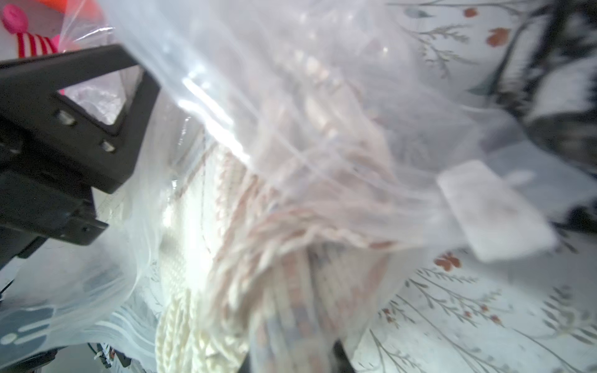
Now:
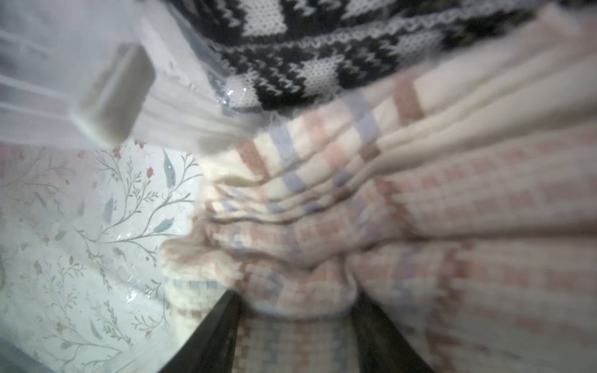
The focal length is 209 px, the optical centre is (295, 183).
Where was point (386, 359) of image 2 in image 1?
on the gripper
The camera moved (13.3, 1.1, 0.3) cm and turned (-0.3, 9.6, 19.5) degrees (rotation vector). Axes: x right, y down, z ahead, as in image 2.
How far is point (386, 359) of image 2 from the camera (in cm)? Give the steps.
In image 1: it moves with the camera, so can't triangulate
Depth ~ 6.3 cm
